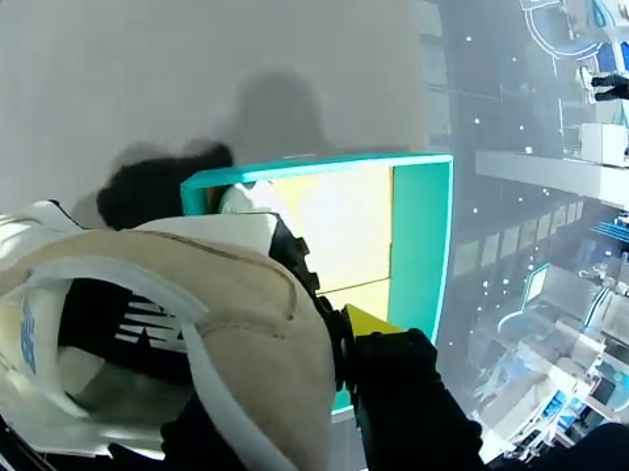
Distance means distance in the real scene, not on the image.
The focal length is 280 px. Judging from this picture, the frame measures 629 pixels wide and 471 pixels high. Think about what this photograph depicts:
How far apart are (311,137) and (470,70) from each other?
0.37 metres

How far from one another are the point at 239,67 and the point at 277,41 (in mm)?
68

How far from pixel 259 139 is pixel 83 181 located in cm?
27.9

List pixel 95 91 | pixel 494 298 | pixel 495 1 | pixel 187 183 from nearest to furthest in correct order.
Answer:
pixel 187 183 → pixel 95 91 → pixel 495 1 → pixel 494 298

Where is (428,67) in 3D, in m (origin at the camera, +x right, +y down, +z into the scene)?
(0.201, -0.291, 0.394)

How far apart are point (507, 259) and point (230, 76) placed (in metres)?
0.74

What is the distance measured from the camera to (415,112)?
0.41m

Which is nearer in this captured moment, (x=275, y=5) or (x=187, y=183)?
(x=187, y=183)

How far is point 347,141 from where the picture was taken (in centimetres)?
39.6

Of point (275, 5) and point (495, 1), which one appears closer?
point (275, 5)

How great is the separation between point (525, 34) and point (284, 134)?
2.374ft

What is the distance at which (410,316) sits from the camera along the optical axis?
1.414 ft

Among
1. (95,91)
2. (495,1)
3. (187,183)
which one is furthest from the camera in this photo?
(495,1)

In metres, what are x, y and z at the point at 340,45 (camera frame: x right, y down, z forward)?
(0.038, -0.284, 0.346)

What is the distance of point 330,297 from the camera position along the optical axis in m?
0.46

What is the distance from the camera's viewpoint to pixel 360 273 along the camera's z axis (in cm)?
46.3

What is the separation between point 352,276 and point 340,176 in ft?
0.55

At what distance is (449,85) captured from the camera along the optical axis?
41.5 cm

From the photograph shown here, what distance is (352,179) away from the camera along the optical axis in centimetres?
41.0

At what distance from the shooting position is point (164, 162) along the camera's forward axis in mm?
332

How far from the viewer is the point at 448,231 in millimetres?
324

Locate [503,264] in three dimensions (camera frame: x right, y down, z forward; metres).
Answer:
(0.491, 0.088, 0.605)

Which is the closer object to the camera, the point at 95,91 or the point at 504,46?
the point at 95,91
